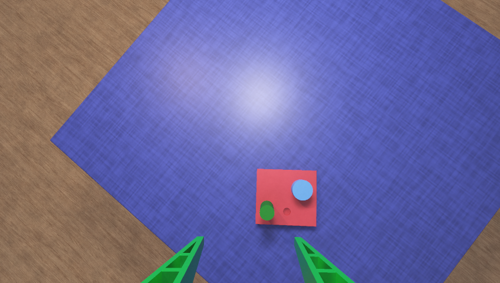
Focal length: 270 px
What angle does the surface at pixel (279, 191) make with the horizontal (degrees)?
0
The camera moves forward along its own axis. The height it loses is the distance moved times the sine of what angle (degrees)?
83
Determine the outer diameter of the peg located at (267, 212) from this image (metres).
0.02
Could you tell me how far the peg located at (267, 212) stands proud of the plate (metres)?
0.06
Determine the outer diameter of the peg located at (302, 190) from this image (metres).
0.03
